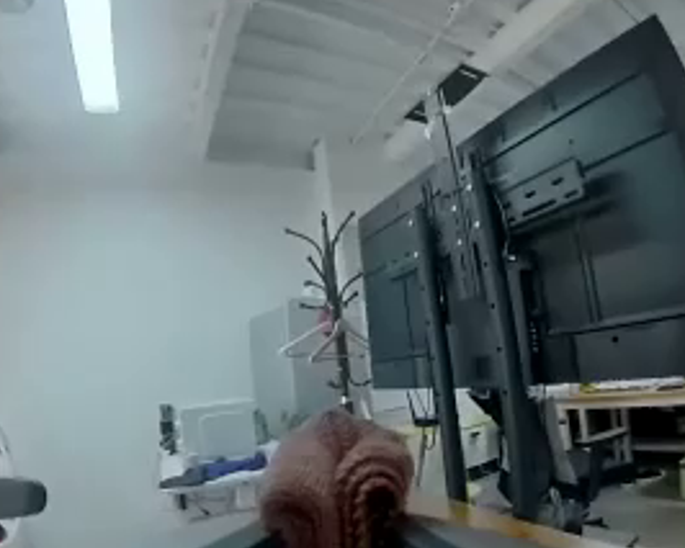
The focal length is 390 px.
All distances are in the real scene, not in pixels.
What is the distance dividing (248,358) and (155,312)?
0.687 metres

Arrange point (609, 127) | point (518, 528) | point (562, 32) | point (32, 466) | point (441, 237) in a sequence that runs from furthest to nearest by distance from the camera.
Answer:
point (562, 32) > point (32, 466) > point (441, 237) > point (609, 127) > point (518, 528)

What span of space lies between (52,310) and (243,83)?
1880 millimetres

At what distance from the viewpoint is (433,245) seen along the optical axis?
3.344 ft

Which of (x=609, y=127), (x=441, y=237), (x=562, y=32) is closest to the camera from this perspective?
(x=609, y=127)

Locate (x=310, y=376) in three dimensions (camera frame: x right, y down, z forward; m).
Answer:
(-0.171, 0.545, 2.003)

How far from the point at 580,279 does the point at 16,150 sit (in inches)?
130.06

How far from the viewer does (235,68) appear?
2.256 metres

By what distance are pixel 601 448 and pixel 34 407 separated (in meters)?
2.987

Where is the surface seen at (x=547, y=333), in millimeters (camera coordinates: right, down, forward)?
(451, 121, 792)

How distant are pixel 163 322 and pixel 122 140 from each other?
1.414 meters

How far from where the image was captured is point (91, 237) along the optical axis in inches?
91.79

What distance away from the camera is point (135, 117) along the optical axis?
8.139 ft

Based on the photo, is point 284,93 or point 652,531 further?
point 284,93

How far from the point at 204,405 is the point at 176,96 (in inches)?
79.92

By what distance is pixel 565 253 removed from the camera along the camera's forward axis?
2.541ft

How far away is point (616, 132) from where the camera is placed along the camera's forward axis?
26.75 inches

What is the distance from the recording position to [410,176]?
340.3 cm

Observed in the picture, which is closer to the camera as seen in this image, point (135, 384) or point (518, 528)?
point (518, 528)

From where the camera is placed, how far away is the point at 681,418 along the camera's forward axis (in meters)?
2.376

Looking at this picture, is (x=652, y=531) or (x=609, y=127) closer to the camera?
(x=609, y=127)

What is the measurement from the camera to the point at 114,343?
2.197 metres

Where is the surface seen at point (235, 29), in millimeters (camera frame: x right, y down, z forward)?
(-514, -1218, 1762)
